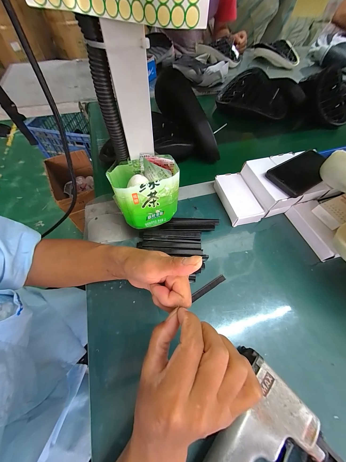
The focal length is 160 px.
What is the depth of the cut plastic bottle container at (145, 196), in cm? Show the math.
Edges: (143, 154), (143, 229)
Real size: about 12.5 cm
Apparent size = 229 - 154 = 75 px
Depth = focal length * real size / apparent size = 160 * 12.5 / 75 = 26.7 cm
